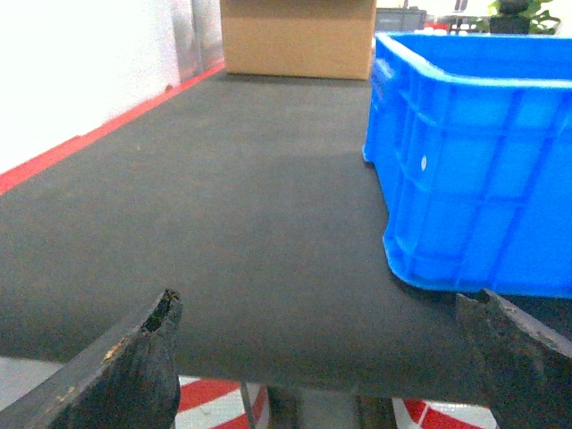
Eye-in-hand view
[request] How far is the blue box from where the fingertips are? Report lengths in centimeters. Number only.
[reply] 18.2
